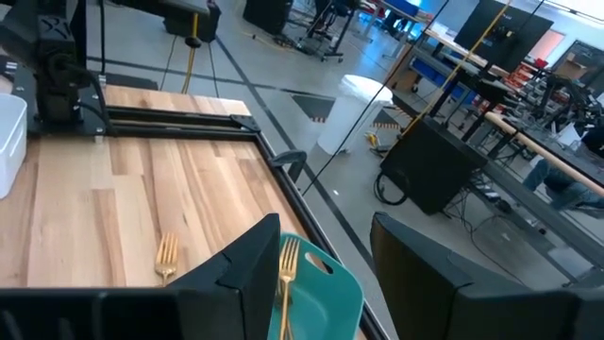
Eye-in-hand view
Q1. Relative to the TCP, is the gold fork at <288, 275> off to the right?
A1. No.

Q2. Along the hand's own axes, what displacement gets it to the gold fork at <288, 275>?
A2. Left by 2.7 cm, then down by 22.3 cm, then forward by 24.7 cm.

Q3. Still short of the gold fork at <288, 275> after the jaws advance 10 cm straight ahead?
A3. Yes.

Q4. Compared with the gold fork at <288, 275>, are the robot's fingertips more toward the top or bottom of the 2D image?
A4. Top.

